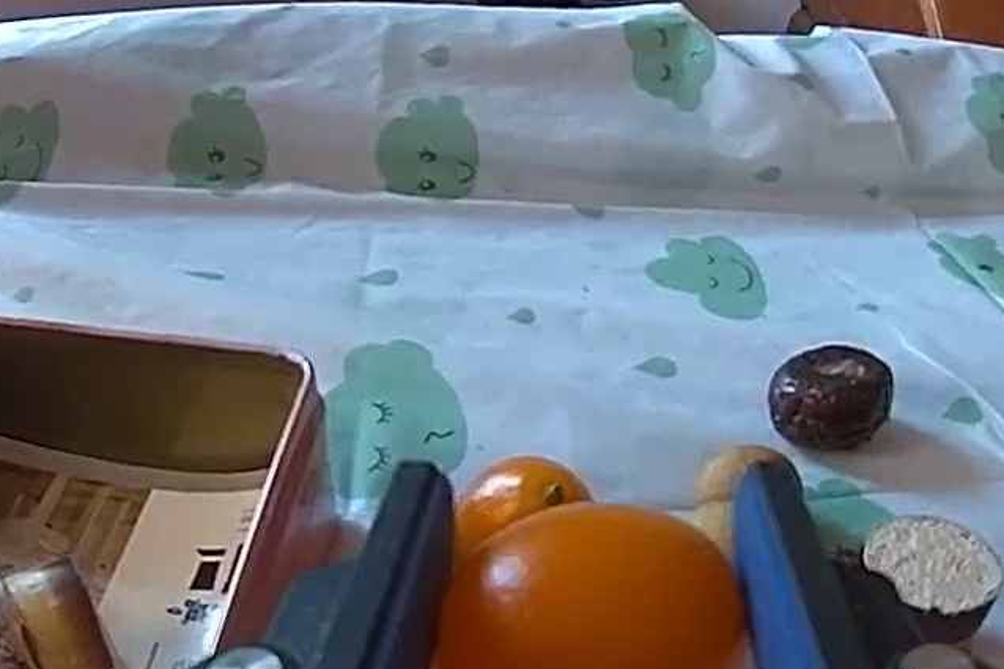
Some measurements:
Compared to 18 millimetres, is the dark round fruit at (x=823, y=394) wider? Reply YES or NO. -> YES
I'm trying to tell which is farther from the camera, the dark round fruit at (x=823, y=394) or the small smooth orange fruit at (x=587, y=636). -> It would be the dark round fruit.
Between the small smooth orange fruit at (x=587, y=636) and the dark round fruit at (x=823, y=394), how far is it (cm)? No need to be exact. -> Looks like 18 centimetres.
